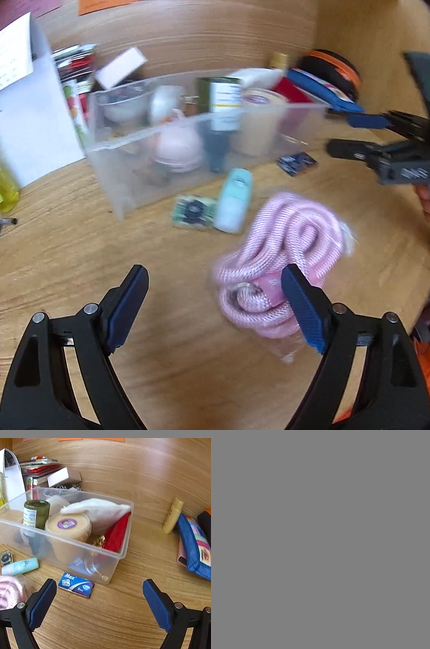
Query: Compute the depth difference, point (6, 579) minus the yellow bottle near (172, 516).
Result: about -5.7 inches
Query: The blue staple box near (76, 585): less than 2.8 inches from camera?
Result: no
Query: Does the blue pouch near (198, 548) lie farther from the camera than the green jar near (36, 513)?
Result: yes
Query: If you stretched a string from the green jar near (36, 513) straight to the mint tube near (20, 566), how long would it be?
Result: about 3.6 inches
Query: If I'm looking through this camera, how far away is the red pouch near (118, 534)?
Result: about 6.4 inches
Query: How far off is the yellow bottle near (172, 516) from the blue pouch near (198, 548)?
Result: about 4.6 inches
